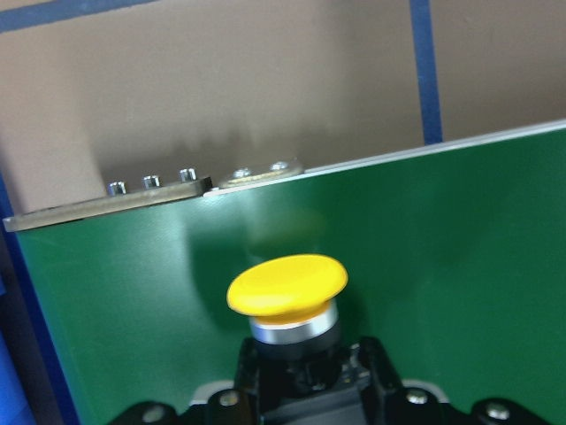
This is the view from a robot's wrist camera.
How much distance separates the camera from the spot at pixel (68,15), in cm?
approx. 20.9 cm

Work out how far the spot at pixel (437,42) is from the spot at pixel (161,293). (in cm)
approx. 18.2 cm

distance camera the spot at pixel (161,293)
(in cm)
approx. 16.6 cm

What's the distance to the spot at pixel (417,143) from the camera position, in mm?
approx. 221 mm

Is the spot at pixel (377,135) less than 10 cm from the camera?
no

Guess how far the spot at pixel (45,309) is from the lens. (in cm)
approx. 16.7 cm

